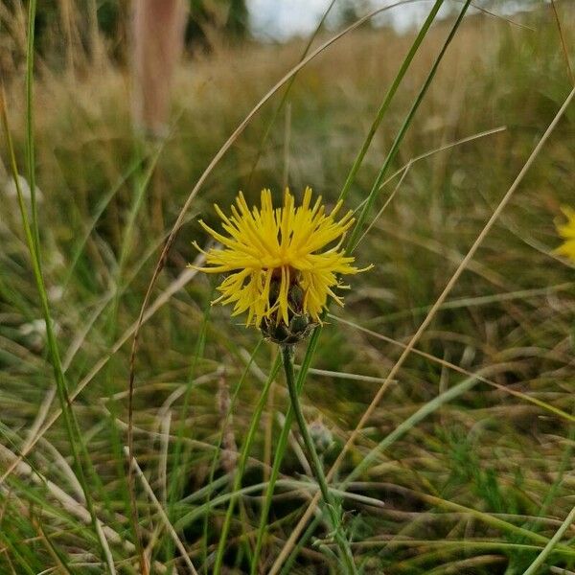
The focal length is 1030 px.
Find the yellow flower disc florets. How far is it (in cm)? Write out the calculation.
Pixel: (279, 259)
Endpoints: (200, 270), (340, 245)
Apparent size = √((340 − 200)² + (270 − 245)²) = 142 px
Physical size ≈ 4.0 cm
Distance from the camera = focal length × physical size ÷ apparent size = 1030 × 4.0 ÷ 142 = 29.0 cm
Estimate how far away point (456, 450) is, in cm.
40.1
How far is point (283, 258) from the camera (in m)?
0.288
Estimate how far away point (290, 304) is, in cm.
28.9
